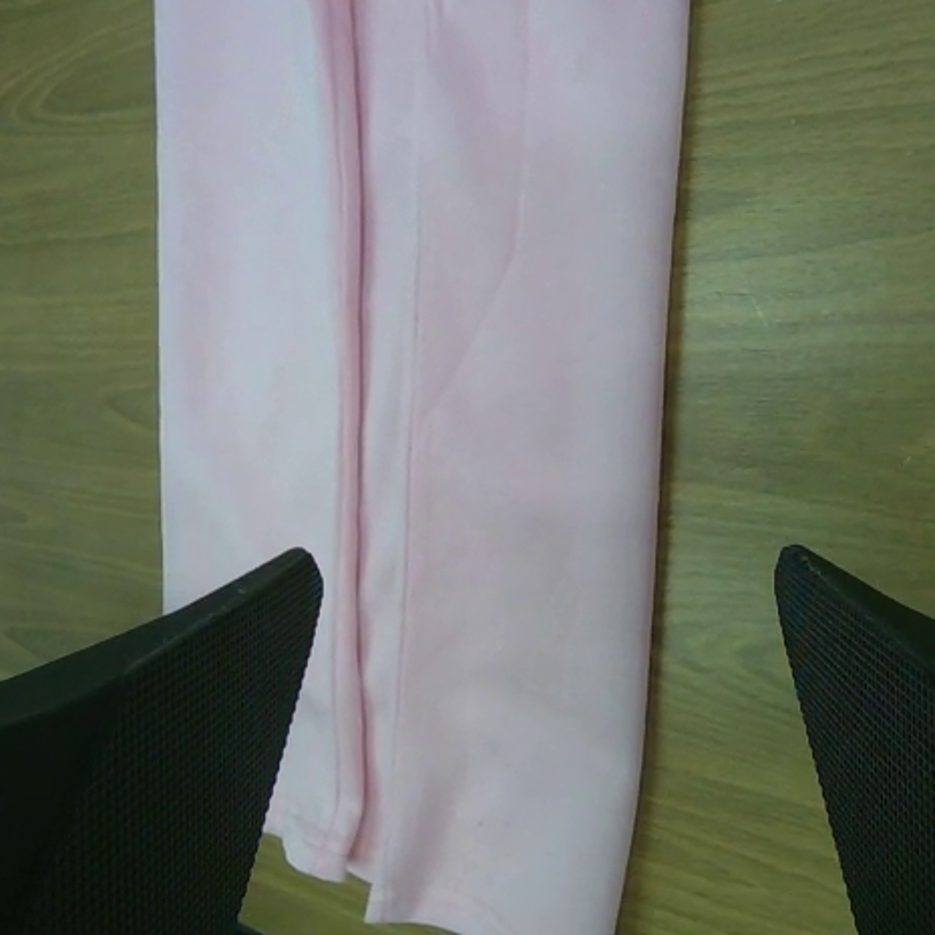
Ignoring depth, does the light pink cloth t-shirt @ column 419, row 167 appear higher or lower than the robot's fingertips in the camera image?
Higher.

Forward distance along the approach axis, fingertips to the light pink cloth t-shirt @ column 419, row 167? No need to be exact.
Roughly 178mm.

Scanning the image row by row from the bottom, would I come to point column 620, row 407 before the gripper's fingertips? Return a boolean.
False.

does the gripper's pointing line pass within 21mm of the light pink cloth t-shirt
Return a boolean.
False

